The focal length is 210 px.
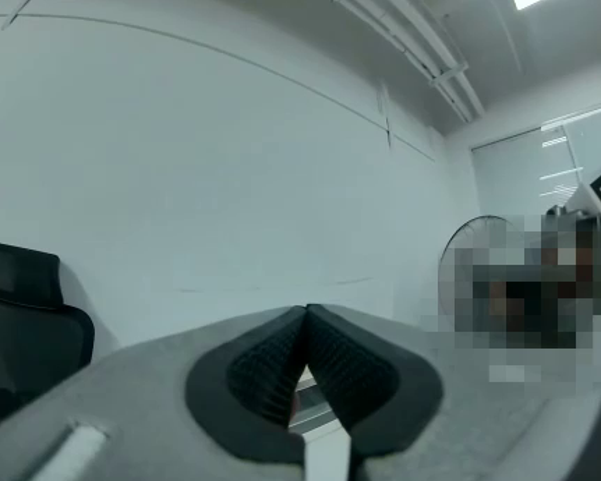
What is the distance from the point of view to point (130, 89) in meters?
0.591

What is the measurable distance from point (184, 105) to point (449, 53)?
2191mm

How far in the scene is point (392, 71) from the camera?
6.010 ft

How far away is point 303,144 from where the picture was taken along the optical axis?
1064 millimetres

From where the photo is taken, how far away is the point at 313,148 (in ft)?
3.607

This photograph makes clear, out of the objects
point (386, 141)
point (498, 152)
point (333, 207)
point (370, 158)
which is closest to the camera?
point (333, 207)

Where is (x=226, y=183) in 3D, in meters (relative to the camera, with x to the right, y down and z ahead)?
(-0.311, -0.233, 0.828)

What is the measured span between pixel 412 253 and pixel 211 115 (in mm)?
1663

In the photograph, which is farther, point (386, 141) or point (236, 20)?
point (386, 141)

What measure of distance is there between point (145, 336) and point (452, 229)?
2.867m

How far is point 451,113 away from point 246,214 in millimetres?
3274

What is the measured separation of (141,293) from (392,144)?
6.320 ft

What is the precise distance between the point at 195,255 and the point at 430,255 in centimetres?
189.1

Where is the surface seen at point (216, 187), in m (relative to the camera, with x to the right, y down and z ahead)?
(-0.343, -0.210, 0.806)

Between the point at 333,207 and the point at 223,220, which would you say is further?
the point at 333,207

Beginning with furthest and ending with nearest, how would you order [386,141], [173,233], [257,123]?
[386,141] > [257,123] > [173,233]

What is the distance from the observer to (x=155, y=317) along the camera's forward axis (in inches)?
25.89

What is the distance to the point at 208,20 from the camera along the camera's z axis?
74.9 centimetres

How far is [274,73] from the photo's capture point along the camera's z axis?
38.60 inches

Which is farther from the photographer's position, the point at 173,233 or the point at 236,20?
the point at 236,20

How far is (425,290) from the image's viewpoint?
1689 mm

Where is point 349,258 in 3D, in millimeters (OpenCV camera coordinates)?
(276, 106, 1184)

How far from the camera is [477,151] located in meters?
2.111
